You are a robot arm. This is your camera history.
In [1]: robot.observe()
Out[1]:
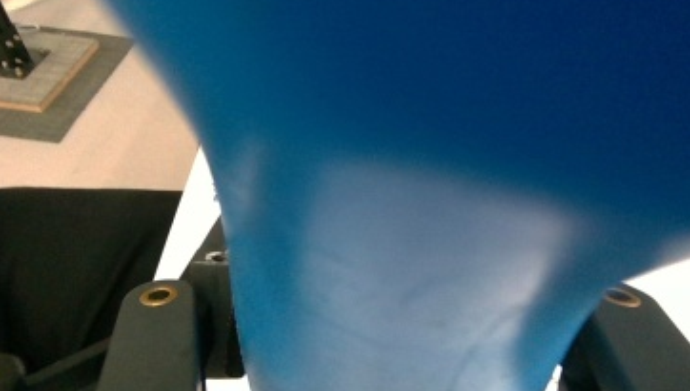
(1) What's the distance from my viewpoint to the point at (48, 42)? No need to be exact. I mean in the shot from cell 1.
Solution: 1406 mm.
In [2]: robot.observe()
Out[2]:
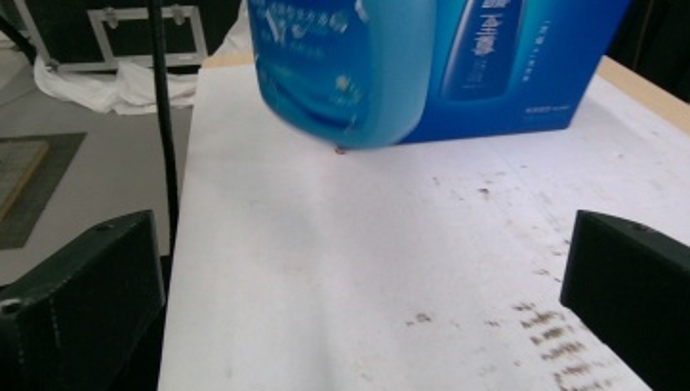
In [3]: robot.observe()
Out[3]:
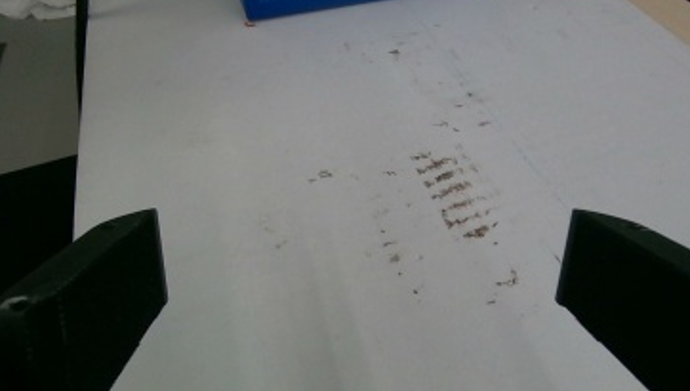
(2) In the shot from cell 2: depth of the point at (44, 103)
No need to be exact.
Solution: 1685 mm.
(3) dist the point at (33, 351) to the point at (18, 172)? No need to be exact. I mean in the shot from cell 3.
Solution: 472 mm.
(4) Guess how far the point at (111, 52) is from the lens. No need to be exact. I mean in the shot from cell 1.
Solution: 1426 mm.
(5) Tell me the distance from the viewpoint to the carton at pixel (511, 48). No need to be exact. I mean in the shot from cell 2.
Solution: 362 mm.
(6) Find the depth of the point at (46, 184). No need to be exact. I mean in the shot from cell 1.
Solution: 1012 mm.
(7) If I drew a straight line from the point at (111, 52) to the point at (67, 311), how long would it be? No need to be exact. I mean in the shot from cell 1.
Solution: 1395 mm.
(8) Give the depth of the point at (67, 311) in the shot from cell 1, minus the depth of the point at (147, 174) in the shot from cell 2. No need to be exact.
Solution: -1021 mm.
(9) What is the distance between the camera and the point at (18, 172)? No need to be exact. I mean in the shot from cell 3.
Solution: 414 mm.
